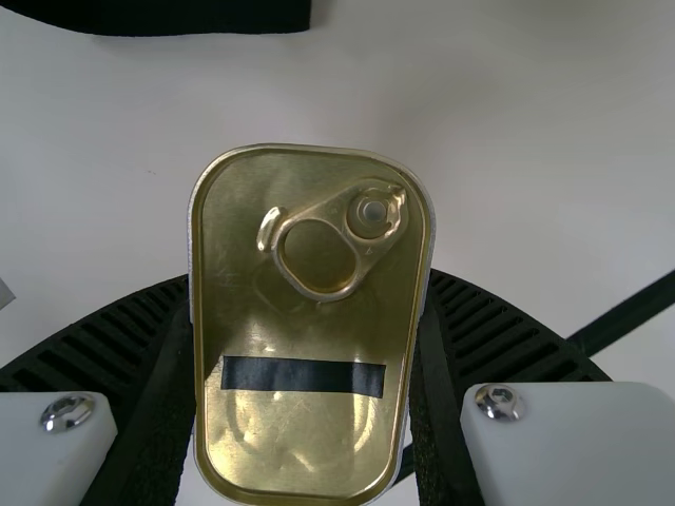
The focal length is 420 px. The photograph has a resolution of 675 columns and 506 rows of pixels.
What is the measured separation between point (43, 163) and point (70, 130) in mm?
25

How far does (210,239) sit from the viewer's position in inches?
3.63

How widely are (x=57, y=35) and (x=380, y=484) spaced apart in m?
0.276

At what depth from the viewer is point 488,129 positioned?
23.7 centimetres

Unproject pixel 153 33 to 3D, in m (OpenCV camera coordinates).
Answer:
(-0.102, -0.122, 0.228)

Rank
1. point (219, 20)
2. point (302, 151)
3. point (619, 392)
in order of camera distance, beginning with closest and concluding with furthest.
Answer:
point (619, 392) < point (302, 151) < point (219, 20)

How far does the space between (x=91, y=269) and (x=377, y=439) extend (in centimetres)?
21.7

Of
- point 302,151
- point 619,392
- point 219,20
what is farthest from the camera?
point 219,20

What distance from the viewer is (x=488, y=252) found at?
245 mm

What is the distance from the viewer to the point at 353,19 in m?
0.229

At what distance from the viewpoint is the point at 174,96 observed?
23.4cm

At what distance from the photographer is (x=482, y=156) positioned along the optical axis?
0.782 ft

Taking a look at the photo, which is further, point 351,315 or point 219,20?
point 219,20

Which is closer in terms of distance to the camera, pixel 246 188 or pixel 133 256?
pixel 246 188

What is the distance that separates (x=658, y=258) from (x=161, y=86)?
1.013 feet

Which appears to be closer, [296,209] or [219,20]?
[296,209]

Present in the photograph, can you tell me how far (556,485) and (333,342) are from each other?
2.12 inches

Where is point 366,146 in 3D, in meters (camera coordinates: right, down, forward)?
(0.016, -0.061, 0.238)

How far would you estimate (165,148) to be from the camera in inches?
9.34

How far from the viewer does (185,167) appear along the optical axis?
239 mm

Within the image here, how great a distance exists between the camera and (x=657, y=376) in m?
0.256

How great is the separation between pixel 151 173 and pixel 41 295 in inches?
3.98

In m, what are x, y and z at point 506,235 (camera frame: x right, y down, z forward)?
(0.100, -0.010, 0.244)
